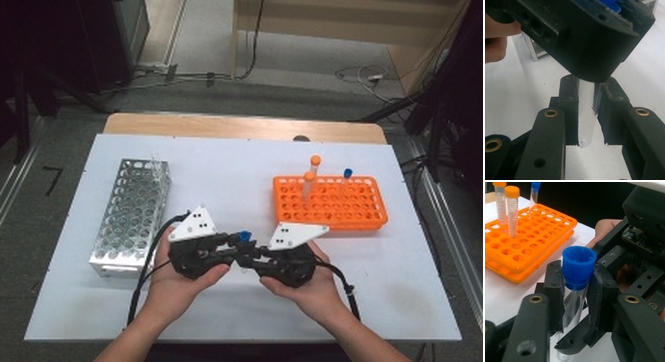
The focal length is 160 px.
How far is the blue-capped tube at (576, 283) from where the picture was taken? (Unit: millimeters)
94 mm
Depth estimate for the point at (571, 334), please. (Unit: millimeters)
108 mm
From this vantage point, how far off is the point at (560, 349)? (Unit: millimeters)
103 mm
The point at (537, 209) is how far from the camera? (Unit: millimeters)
396 mm
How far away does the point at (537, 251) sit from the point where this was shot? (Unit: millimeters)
270 mm
